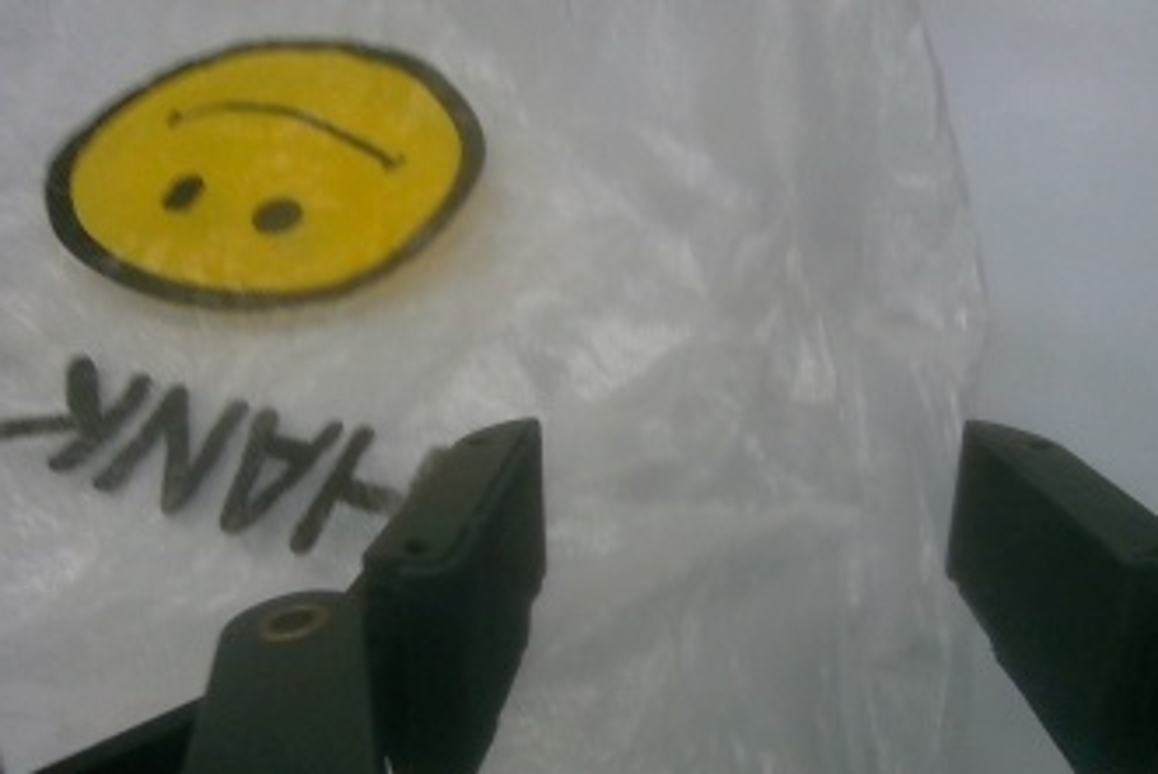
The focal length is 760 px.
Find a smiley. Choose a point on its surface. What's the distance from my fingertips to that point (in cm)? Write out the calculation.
Where the fingertips would meet: pixel (741, 465), depth ≈ 11.2 cm
Smiley: pixel (278, 166), depth ≈ 20.4 cm
Forward = object depth − fingertip depth = 20.4 − 11.2 = 9.2 cm
Right of the fingertips ≈ -11.8 cm
Down from the fingertips ≈ -7.5 cm
Straight-line distance = √(forward² + right² + down²) = √(9.2² + (-11.8)² + (-7.5)²) = 16.7 cm
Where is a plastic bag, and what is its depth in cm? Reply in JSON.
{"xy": [690, 288], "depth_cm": 17.9}
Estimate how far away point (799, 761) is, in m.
0.131
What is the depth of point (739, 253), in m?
0.184
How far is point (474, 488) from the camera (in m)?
0.082
